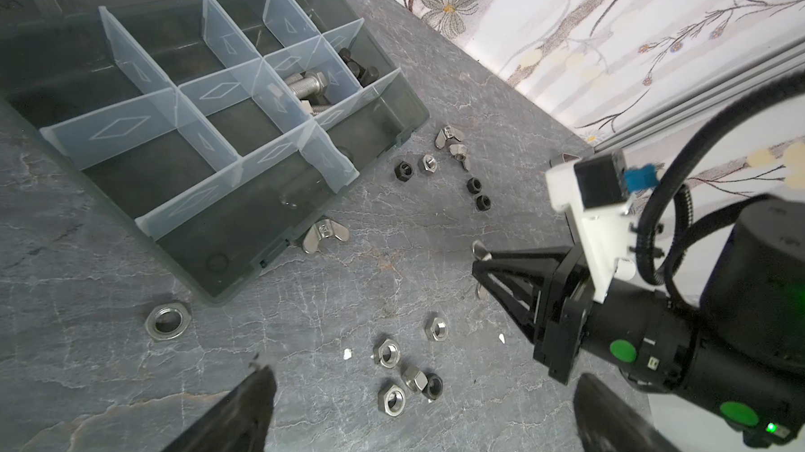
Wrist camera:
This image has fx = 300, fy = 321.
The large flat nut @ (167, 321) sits 22.2 centimetres from the gripper's fingertips.
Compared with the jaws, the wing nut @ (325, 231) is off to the left.
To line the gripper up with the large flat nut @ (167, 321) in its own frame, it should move 18.3 centimetres to the left and 7.5 centimetres down.
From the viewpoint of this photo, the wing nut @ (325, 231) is 29.1 centimetres away.
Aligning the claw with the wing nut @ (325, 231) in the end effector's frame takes 9.2 centimetres to the left and 5.8 centimetres down.
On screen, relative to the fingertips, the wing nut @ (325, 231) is higher.
